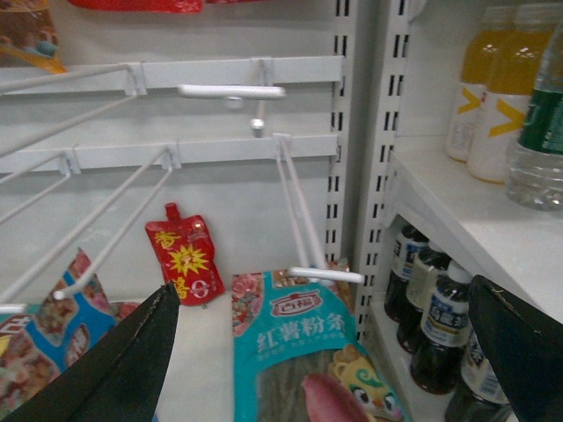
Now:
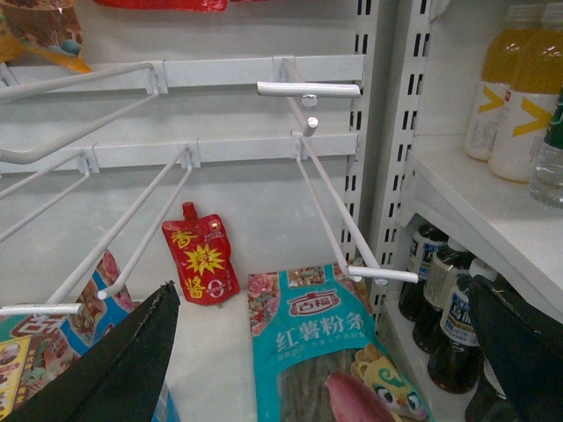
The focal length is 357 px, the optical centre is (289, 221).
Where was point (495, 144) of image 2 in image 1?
[473, 145]
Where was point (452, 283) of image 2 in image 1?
[432, 284]
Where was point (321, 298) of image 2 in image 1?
[303, 299]
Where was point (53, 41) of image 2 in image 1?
[28, 43]
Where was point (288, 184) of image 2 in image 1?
[271, 185]
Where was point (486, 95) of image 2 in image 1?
[465, 96]
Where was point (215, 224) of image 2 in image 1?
[198, 225]
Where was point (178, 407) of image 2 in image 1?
[156, 407]
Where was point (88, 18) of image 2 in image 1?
[66, 19]
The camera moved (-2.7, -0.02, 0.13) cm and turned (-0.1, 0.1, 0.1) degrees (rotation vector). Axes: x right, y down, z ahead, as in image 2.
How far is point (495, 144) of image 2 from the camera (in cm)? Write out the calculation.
In image 1: (473, 145)
Lens distortion: small
Without the rotation = (473, 145) rotated by (0.1, -0.1, -0.1) degrees = (472, 144)
Disparity in x = 472 - 495 = -23 px
Pixels from centre = 472 - 289 = 183 px
Depth = (focal length * move right - pixels from centre * move ahead) / disparity = (357 * (-2.7) - 183 * 0.13) / (-23) = (-963.9 - 23.79) / (-23) = -987.69 / (-23) = 42.9 cm
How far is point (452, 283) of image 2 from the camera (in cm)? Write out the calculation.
In image 1: (432, 284)
Lens distortion: small
Without the rotation = (432, 284) rotated by (0.1, -0.1, -0.1) degrees = (431, 283)
Disparity in x = 431 - 452 = -21 px
Pixels from centre = 431 - 289 = 142 px
Depth = (focal length * move right - pixels from centre * move ahead) / disparity = (357 * (-2.7) - 142 * 0.13) / (-21) = (-963.9 - 18.46) / (-21) = -982.36 / (-21) = 46.8 cm
